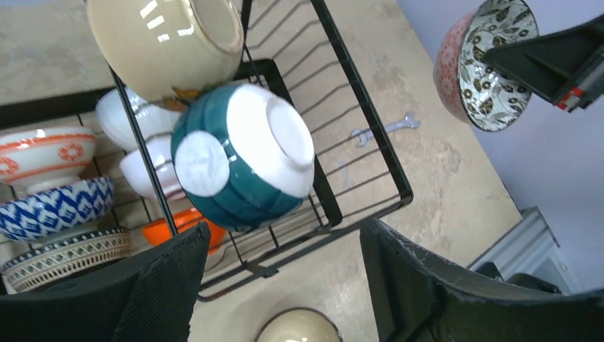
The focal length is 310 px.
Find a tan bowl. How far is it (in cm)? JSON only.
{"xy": [170, 42], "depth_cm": 20.0}
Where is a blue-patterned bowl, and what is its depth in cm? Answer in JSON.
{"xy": [43, 214], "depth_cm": 29.4}
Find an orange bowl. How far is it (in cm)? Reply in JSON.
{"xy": [156, 231], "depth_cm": 33.5}
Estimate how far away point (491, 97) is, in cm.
31.1
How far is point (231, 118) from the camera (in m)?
0.189
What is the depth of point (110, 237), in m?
0.322
